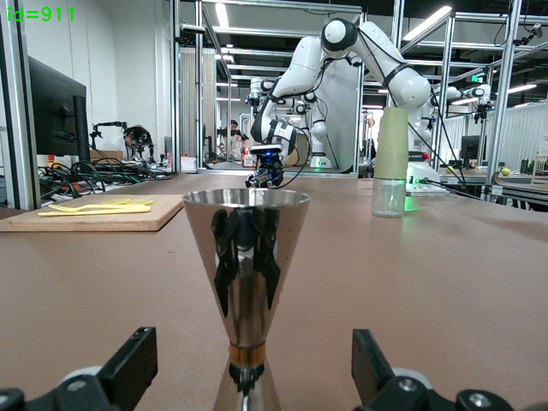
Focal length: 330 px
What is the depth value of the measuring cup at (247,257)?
11.3 centimeters

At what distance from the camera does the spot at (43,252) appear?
41.6 centimeters

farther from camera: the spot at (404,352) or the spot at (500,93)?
the spot at (500,93)

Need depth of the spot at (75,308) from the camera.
27.3 centimeters

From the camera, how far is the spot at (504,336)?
24.9 centimeters

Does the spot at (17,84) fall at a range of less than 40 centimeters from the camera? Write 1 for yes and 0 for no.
0

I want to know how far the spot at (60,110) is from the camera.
122.7 centimeters

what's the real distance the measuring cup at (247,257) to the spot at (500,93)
217.0 centimeters

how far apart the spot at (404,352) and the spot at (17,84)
73.5 centimeters

